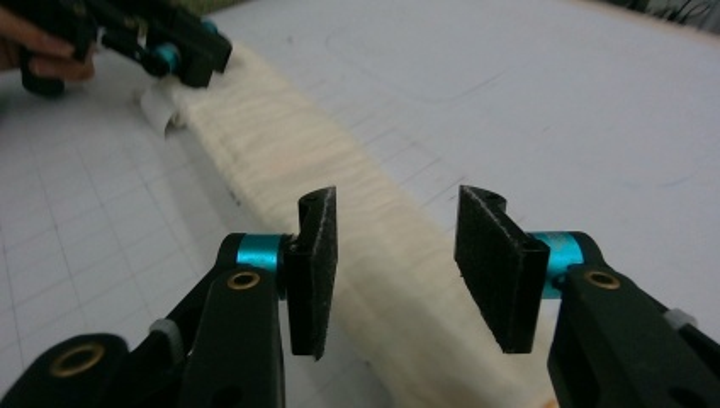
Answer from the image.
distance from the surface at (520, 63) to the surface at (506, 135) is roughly 90 mm
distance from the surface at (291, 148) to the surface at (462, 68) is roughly 152 mm
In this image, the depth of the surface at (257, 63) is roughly 278 mm.
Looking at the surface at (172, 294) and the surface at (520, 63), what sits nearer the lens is the surface at (172, 294).
